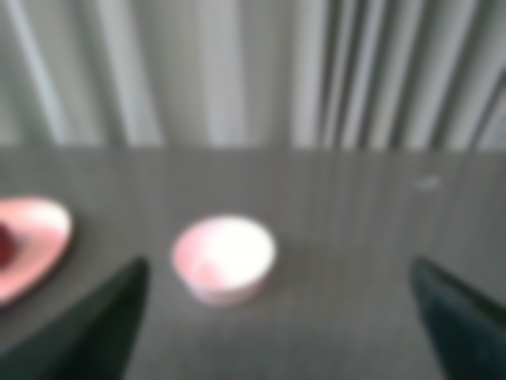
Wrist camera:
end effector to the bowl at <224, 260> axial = 24.3 cm
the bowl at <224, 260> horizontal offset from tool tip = left: 4.8 cm
